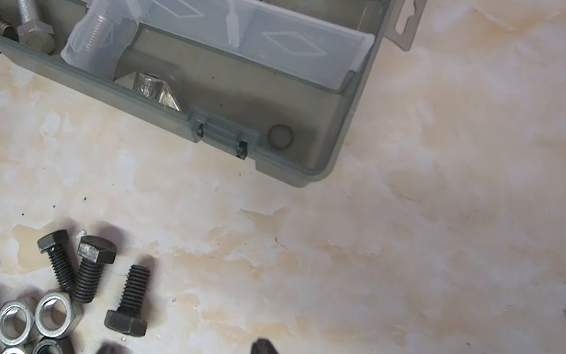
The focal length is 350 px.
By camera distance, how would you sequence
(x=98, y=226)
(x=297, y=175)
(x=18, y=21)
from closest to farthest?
1. (x=297, y=175)
2. (x=98, y=226)
3. (x=18, y=21)

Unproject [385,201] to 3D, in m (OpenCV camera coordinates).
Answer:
(0.053, 0.012, 0.221)

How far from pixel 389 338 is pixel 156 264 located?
13.0 cm

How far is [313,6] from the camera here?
241 millimetres

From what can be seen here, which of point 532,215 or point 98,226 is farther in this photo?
point 532,215

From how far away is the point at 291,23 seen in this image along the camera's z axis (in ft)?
0.593

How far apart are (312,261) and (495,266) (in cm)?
9.0

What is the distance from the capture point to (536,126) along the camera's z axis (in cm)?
23.7

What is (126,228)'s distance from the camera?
20.3 centimetres

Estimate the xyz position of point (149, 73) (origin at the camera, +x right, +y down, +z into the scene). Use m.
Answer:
(-0.091, -0.067, 0.223)

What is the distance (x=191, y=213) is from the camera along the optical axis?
0.685 ft

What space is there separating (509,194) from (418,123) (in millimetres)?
55

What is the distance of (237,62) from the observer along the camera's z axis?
0.751 ft

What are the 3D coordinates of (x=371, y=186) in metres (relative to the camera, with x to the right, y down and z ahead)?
(0.047, 0.004, 0.222)

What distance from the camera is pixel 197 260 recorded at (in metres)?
0.204

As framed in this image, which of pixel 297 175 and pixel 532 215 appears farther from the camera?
pixel 532 215

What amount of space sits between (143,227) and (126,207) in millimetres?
17

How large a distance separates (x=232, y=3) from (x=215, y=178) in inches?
3.70

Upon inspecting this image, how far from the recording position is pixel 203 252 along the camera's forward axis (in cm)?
20.5

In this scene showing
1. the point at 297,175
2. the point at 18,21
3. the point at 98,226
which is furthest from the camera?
the point at 18,21

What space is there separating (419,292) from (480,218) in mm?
50

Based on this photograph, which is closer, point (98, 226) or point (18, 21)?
point (98, 226)

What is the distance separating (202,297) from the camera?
0.200m
